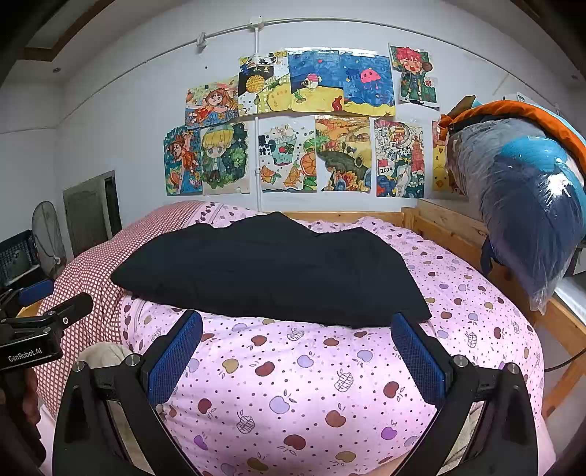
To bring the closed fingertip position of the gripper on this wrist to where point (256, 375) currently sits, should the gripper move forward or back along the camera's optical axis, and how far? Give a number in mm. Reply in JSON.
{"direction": "forward", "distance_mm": 76}

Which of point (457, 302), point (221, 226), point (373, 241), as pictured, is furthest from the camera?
point (221, 226)

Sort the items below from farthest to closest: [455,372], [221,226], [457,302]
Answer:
[221,226] > [457,302] > [455,372]

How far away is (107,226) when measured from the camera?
110.3 centimetres

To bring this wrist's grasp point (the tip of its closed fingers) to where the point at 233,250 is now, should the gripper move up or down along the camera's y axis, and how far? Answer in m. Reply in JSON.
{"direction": "up", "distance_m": 0.030}

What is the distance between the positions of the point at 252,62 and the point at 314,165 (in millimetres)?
638

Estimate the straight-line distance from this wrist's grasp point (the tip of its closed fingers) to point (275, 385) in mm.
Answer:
126

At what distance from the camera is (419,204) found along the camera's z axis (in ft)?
2.99

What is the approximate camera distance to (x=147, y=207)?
1133mm

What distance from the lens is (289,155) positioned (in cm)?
97.8

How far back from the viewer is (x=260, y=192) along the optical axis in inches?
41.17

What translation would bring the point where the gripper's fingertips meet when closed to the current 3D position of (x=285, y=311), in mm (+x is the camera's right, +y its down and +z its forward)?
(-12, 50, 161)

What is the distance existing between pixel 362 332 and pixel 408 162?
0.94m

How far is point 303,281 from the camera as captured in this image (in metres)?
0.30

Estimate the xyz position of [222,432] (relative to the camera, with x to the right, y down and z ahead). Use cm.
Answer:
(-7.4, 19.3, 16.5)

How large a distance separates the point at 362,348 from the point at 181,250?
1.046 ft

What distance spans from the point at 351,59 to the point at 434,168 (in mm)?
682

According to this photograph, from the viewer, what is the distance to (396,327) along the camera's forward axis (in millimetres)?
100

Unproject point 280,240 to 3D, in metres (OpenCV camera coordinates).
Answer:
(-0.023, -0.011, 0.382)

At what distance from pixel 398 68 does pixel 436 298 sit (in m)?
1.10

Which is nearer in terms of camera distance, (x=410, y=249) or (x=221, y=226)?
(x=410, y=249)

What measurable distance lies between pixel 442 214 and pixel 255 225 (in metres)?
0.70

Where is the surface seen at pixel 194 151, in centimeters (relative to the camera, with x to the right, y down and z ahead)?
(-50.9, -48.6, 100.4)

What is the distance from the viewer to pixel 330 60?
2.629 ft

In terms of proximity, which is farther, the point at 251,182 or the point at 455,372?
the point at 251,182

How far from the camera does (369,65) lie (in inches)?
30.93

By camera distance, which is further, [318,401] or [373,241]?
[373,241]
